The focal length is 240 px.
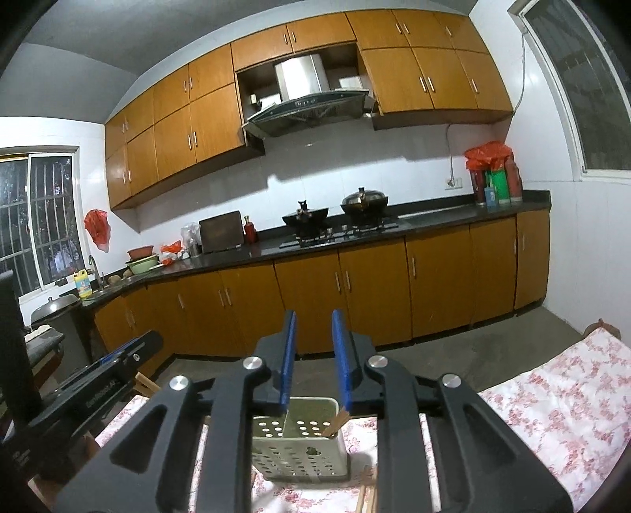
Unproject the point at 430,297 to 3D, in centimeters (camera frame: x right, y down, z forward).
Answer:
(68.7, 23.6, 129.2)

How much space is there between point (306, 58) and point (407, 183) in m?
1.203

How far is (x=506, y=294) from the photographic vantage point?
1.210 m

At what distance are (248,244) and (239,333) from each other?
0.700 metres

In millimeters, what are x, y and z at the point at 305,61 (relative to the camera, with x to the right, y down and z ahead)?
(-60, -1368, 1284)

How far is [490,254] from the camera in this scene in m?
1.175

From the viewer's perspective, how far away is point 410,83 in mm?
1187

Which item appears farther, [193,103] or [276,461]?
[193,103]

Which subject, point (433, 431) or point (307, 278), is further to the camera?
point (307, 278)

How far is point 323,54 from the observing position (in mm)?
1299

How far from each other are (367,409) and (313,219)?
143.2 centimetres

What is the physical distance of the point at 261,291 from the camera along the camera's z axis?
1418 mm

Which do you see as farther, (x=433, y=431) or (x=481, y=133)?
(x=481, y=133)

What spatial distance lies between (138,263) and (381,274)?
6.755ft

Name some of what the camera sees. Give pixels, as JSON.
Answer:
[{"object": "wooden stick", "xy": [361, 497]}]

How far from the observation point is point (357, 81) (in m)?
1.542

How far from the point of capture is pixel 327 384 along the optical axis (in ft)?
4.084

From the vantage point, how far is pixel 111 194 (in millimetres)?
1667
